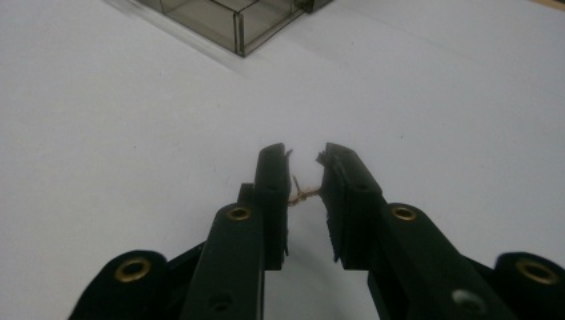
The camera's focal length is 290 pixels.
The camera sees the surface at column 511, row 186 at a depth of 16.2 cm.
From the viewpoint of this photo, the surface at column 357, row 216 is 7.7 cm away.
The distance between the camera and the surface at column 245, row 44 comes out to 19.3 cm.
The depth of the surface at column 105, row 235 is 12.2 cm.
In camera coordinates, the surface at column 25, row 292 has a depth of 10.8 cm.
